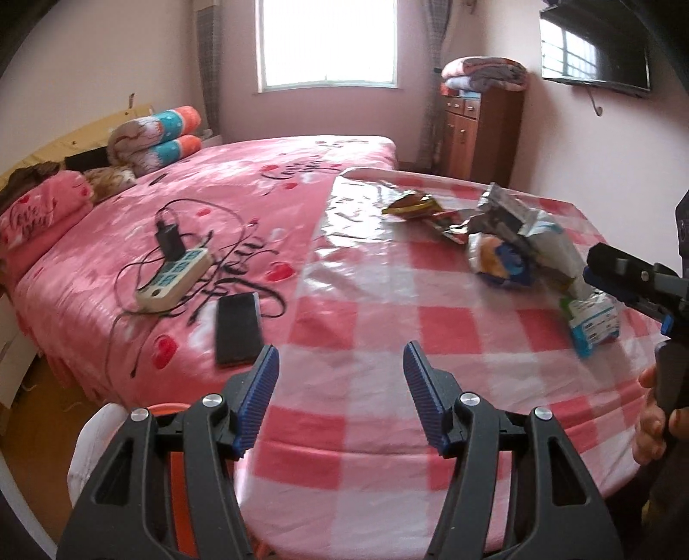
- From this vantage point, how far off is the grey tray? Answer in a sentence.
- I can't spot any grey tray.
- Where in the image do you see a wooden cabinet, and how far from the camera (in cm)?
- (478, 129), 124.2 centimeters
